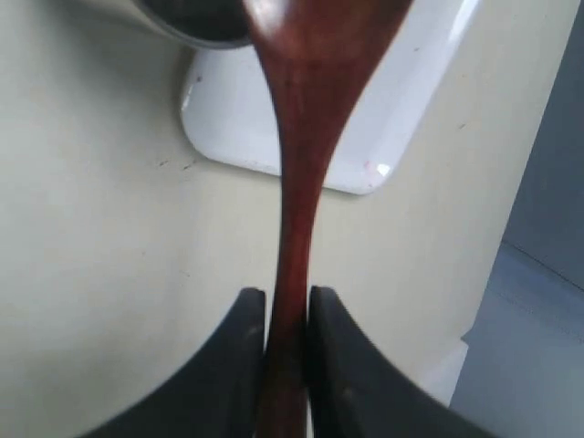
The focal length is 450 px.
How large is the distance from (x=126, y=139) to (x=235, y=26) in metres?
0.091

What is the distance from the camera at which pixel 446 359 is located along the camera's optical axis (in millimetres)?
719

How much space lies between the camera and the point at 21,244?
18.9 cm

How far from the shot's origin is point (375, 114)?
0.306 metres

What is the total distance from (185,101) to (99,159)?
1.75 inches

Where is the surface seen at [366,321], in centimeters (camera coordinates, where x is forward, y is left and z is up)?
(45.3, -7.6, -12.2)

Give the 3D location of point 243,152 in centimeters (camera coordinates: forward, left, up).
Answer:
(24.3, 2.6, 2.6)

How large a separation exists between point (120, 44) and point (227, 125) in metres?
0.065

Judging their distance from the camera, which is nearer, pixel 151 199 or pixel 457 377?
pixel 151 199

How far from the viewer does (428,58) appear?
1.038 feet

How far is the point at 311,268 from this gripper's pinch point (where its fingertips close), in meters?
0.224

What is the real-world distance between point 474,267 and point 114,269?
0.503 metres

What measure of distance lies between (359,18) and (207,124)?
138 mm

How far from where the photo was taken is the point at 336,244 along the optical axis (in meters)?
0.350

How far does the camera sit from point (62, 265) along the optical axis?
0.676 feet

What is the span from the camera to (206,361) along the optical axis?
0.264ft

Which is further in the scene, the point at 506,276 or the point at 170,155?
the point at 506,276

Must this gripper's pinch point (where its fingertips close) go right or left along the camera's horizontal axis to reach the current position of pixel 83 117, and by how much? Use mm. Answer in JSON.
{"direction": "left", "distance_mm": 83}

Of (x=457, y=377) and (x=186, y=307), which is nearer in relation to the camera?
(x=186, y=307)

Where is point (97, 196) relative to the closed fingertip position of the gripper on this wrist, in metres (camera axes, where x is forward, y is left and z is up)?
(0.081, 0.086, 0.033)

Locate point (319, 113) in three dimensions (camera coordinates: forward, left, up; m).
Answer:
(0.095, -0.006, 0.018)

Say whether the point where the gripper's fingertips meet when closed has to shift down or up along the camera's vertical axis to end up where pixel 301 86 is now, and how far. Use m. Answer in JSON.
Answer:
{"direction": "up", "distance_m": 0.055}

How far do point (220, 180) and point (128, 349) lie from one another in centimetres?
10.9

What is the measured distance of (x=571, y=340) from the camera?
34.26 inches

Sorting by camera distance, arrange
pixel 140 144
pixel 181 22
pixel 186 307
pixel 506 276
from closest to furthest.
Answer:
pixel 181 22 < pixel 140 144 < pixel 186 307 < pixel 506 276

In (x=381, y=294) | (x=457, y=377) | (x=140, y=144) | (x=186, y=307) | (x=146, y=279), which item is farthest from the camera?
(x=457, y=377)

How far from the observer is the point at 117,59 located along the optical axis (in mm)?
180
